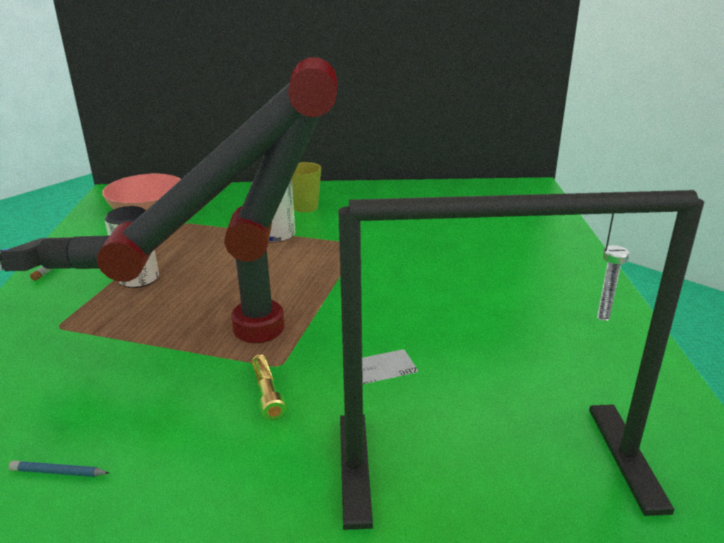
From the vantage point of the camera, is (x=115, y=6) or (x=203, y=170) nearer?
(x=203, y=170)

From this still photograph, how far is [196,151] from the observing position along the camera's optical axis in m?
1.479

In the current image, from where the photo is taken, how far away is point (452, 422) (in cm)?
79.3

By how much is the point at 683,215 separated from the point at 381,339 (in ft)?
1.536

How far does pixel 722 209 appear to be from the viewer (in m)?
2.659

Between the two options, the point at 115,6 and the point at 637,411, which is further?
the point at 115,6

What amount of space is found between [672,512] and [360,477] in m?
0.320

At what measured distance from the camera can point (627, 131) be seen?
9.175 feet

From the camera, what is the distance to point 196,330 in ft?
3.182

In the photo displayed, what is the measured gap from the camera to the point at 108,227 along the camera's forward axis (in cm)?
103.1

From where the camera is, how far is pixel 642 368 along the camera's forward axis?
0.672 m

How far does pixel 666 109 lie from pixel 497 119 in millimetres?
1559

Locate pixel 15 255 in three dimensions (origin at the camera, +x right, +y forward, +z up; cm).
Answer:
(-44.4, 84.0, 2.0)

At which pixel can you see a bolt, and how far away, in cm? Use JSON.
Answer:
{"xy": [611, 278], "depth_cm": 61.5}

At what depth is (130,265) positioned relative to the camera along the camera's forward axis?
83.7 cm

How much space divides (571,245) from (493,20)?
508 mm

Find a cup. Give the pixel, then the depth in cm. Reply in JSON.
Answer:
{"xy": [306, 187], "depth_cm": 130.7}

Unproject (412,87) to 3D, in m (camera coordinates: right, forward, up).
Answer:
(0.109, 1.416, 0.398)

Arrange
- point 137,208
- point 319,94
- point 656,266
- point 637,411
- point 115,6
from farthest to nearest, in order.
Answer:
point 656,266
point 115,6
point 137,208
point 319,94
point 637,411
